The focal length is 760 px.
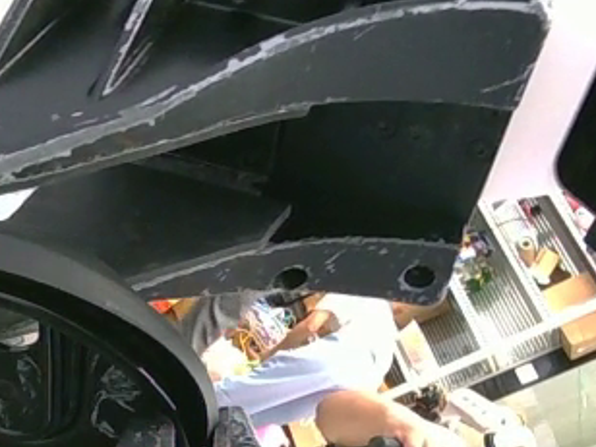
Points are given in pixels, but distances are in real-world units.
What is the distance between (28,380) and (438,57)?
101 mm

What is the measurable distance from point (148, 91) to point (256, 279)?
0.06 metres

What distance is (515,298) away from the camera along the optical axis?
4.15 metres

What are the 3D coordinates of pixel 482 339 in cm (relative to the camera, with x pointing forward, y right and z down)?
(413.5, 98.3, 63.0)

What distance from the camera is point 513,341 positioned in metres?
4.09

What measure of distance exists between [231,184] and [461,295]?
4.14 metres

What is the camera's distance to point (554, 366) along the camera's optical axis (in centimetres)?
419.2

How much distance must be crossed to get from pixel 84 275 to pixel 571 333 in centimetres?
428.8

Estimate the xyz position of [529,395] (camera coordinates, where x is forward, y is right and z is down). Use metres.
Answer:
(4.231, 1.267, 0.955)

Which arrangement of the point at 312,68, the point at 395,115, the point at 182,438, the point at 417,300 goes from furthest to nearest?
1. the point at 417,300
2. the point at 395,115
3. the point at 312,68
4. the point at 182,438

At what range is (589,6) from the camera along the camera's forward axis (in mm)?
181

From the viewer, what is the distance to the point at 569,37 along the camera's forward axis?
182 mm

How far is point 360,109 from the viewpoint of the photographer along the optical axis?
177 millimetres

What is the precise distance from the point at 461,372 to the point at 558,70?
4.14m

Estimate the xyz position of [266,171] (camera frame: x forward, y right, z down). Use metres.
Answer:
(0.185, -0.008, -0.012)

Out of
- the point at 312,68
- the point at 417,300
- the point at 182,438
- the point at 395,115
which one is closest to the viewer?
the point at 182,438

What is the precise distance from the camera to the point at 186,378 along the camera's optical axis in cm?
11.9

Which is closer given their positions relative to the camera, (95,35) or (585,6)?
(95,35)

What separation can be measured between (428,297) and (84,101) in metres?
0.10

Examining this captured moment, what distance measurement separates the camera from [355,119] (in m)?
0.18

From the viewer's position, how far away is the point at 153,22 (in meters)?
0.15

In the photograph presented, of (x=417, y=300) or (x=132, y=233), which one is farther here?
(x=417, y=300)

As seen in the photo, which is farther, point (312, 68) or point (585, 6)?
point (585, 6)
